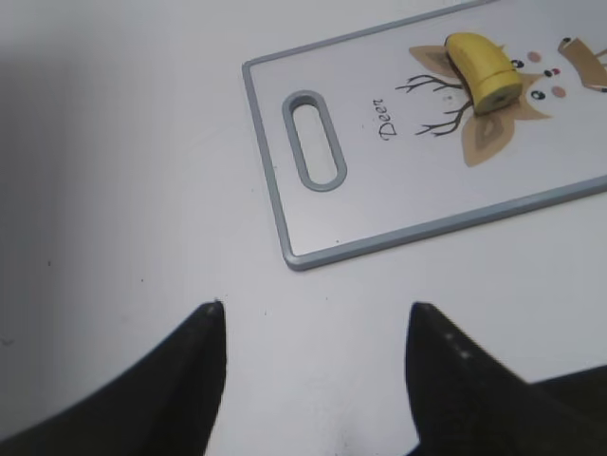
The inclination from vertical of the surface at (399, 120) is 90 degrees.
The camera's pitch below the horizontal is 62 degrees.
